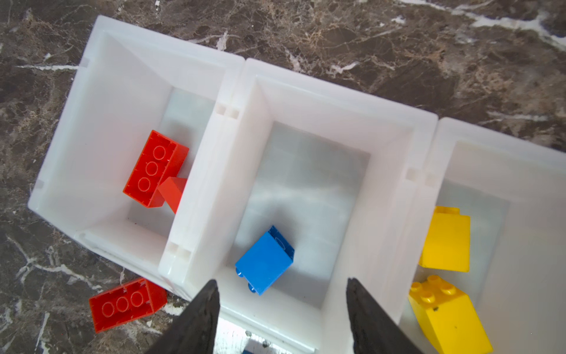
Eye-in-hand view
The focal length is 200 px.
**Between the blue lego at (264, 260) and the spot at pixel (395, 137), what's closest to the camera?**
the spot at pixel (395, 137)

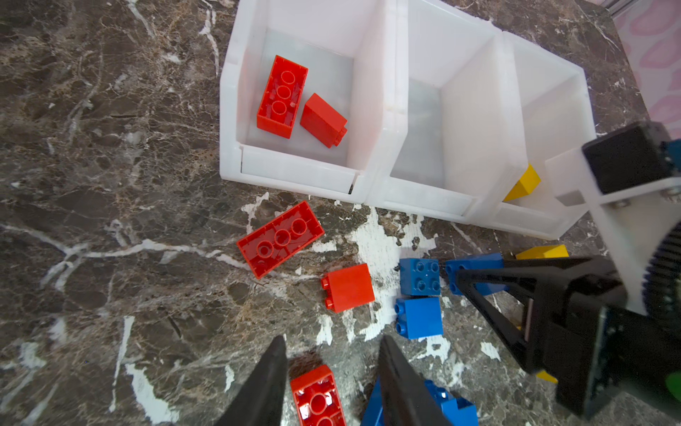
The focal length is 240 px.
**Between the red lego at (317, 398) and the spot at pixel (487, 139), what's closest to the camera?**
the red lego at (317, 398)

